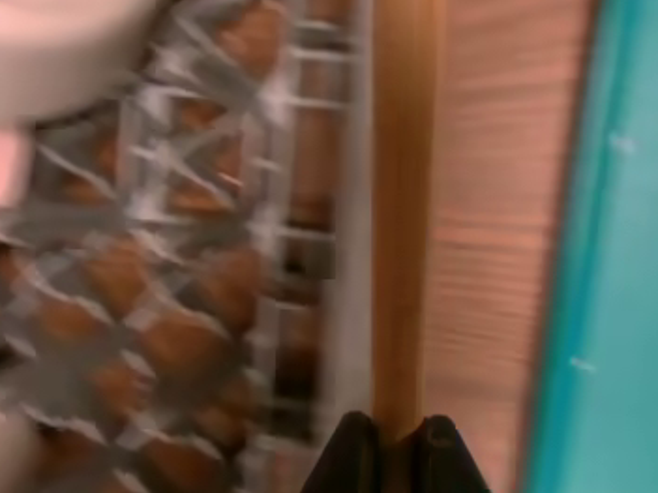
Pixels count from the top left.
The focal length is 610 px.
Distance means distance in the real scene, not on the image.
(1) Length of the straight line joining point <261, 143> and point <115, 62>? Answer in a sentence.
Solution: The real-world distance between point <261, 143> and point <115, 62> is approximately 2.6 in.
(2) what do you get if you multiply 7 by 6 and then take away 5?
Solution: you get 37, since 7 times 6 is 42 and 42 minus 5 is 37.
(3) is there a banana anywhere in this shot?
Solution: no, there's no banana.
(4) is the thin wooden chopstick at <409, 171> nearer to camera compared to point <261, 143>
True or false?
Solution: True
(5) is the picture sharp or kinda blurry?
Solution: it's quite blurry, with smeared edges across most of the frame.
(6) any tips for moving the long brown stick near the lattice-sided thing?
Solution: keep a steady, gentle grip and lift it clear of the lattice so it doesn't snag.
